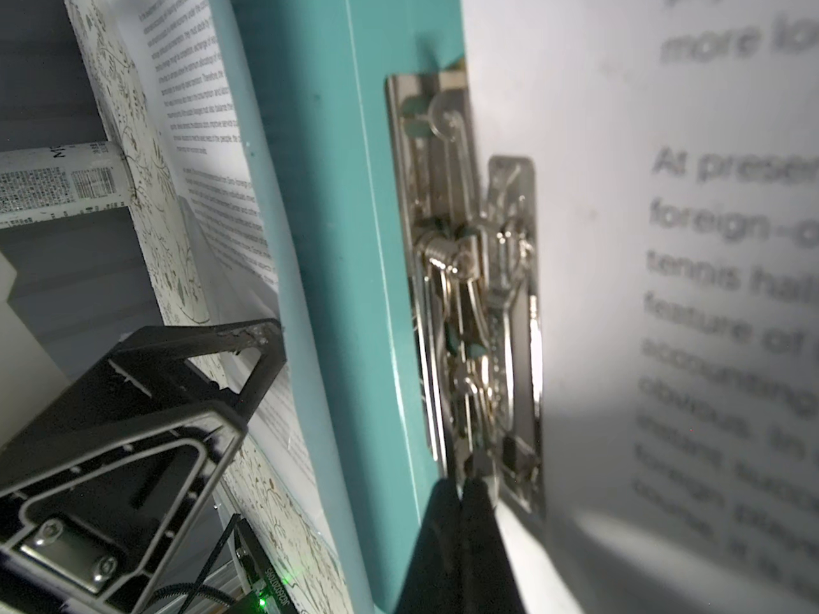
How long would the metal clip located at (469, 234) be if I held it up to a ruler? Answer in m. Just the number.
0.079
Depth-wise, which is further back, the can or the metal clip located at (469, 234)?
can
